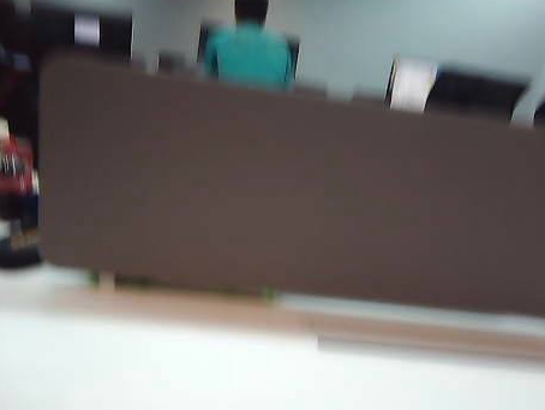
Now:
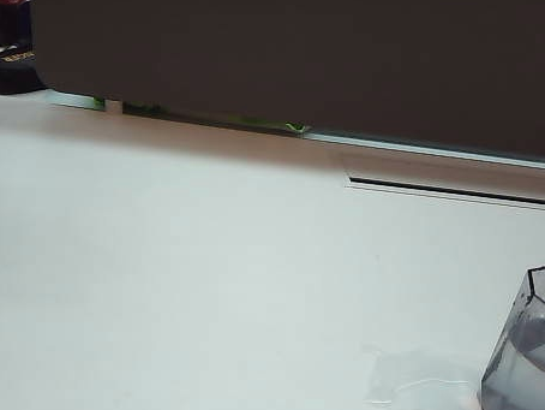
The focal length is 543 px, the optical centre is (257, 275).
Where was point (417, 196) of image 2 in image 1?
[378, 357]
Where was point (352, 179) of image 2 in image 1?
[320, 342]
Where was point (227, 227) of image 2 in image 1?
[205, 398]
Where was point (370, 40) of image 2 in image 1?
[328, 223]
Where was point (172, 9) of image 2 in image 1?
[159, 203]
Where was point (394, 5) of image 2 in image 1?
[346, 196]
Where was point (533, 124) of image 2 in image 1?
[478, 286]
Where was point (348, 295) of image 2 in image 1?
out of view
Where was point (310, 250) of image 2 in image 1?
out of view
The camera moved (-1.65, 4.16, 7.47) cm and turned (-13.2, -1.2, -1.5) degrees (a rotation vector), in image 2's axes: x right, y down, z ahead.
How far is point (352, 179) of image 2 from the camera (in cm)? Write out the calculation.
In image 1: (320, 342)
Lens distortion: small
Without the rotation = (320, 342) rotated by (13.2, 1.2, 1.5) degrees = (331, 218)
Disparity in y = 218 − 179 = 39 px
Pixels from centre = 218 − 275 = -57 px
Depth = (focal length × move down − pixels from centre × move ahead) ÷ disparity = (543 × 4.16 − (-57) × 7.47) ÷ 39 = (2258.88 − (-425.79)) ÷ 39 = 2684.67 ÷ 39 = 68.8 cm
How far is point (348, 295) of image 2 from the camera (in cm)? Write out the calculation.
In image 1: out of view, so can't triangulate
Estimated depth ≈ 48.1 cm
